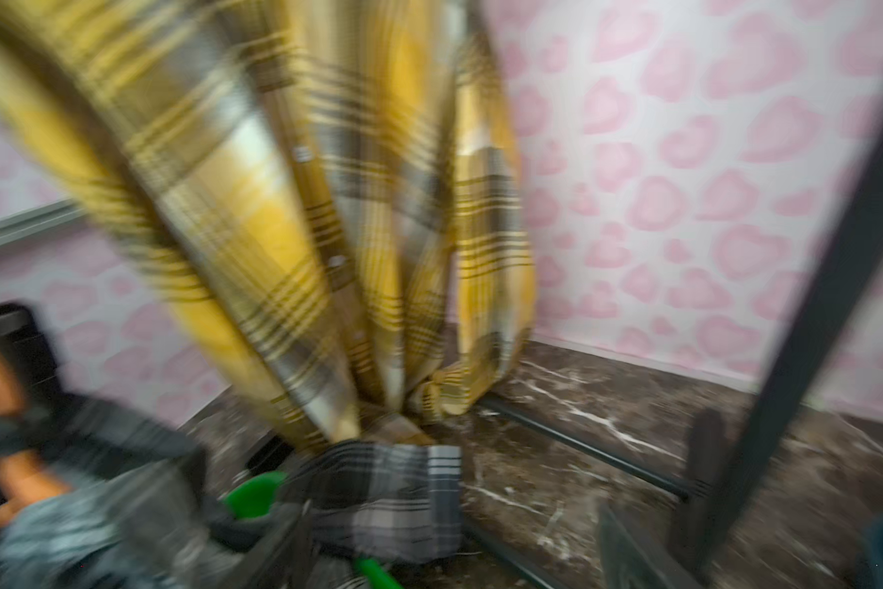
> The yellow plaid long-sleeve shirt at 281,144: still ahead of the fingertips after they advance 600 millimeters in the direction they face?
Nope.
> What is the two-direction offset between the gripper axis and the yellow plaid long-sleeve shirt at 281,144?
144 millimeters to the left, 72 millimeters up.
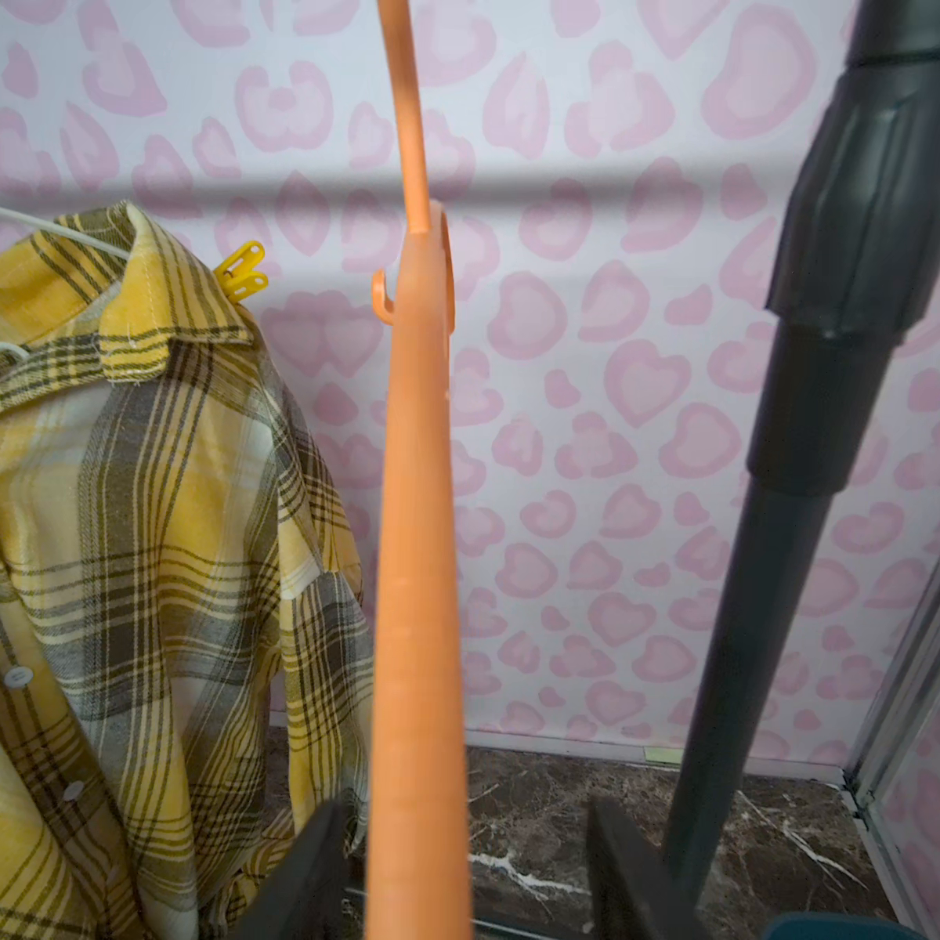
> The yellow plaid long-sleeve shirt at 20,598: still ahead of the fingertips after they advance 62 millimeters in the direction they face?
Yep.
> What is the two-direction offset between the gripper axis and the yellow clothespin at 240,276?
131 millimeters to the left, 47 millimeters up.
